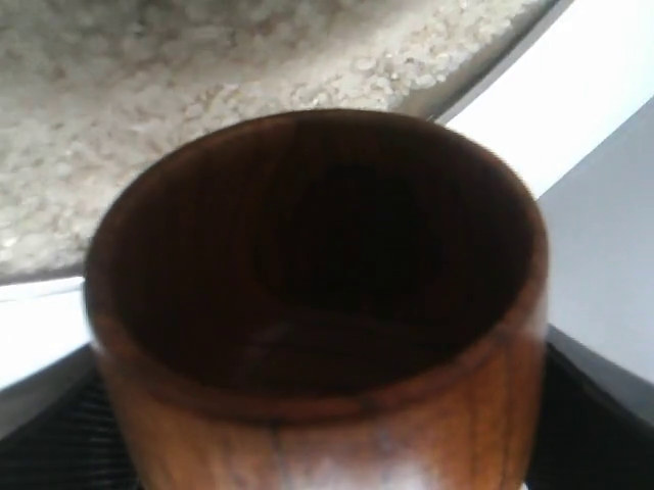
As seen in the photo, which lies farther from the camera: pixel (72, 375) or pixel (198, 99)?
a) pixel (72, 375) b) pixel (198, 99)
b) pixel (198, 99)
How far off is the rice near (154, 92) from whoever took this picture?
a) 3 cm b) 11 cm c) 6 cm d) 21 cm
b) 11 cm
depth from camera for pixel (555, 470)
a) 17 cm b) 4 cm c) 2 cm d) 9 cm
d) 9 cm
If you stretched a string from pixel (72, 375) straight to the rice near (154, 92), how long would it be?
a) 13 cm b) 6 cm c) 3 cm
b) 6 cm
How far off is pixel (127, 86) from whoever took this picture?
a) 4 cm b) 10 cm c) 5 cm d) 7 cm
b) 10 cm
Estimate how far from the lens pixel (171, 42) is.
a) 5 cm b) 3 cm c) 1 cm d) 10 cm
d) 10 cm
Range to pixel (138, 36)?
a) 10 cm b) 7 cm
a) 10 cm
20 cm: is pixel (153, 69) farther than that from the camera?
a) No b) Yes
a) No
